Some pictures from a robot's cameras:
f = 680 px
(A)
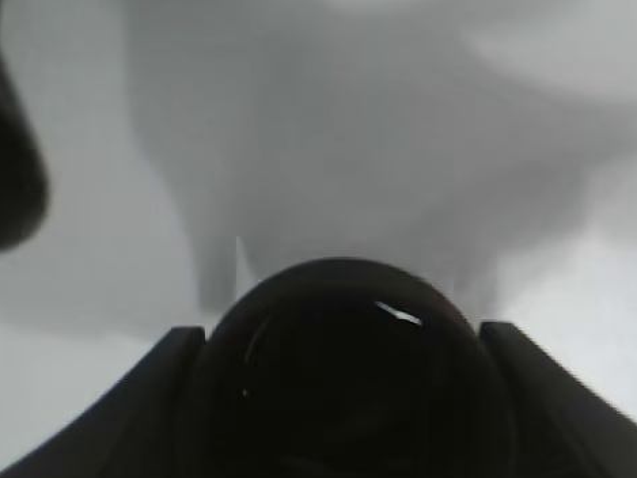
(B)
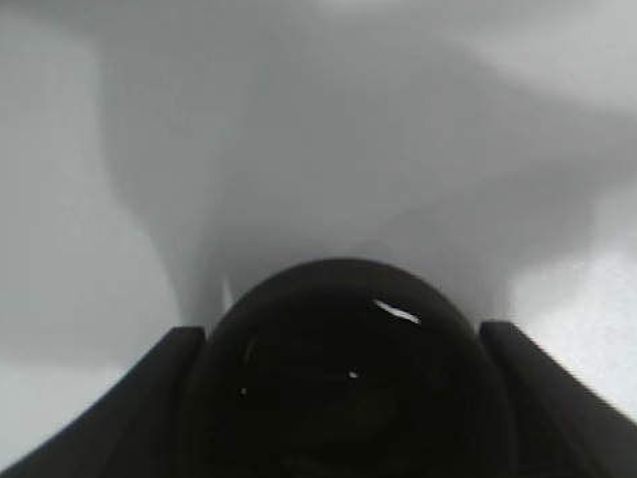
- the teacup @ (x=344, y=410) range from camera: 12.6 cm.
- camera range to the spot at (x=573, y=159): 12.4 cm.
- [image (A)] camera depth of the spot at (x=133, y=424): 8.7 cm.
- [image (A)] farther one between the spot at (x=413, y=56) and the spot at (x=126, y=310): The spot at (x=126, y=310).
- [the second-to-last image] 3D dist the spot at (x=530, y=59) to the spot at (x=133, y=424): 9.3 cm.
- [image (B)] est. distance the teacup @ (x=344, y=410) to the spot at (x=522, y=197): 5.1 cm.
